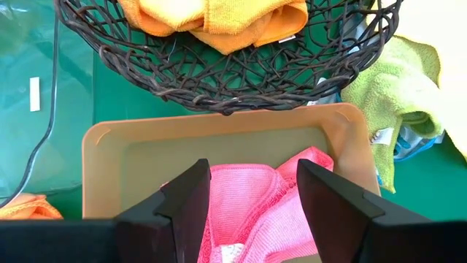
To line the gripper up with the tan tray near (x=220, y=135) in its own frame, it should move 1.0 in to the left and 1.8 in down.
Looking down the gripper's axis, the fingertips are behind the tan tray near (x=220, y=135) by 6.3 in.
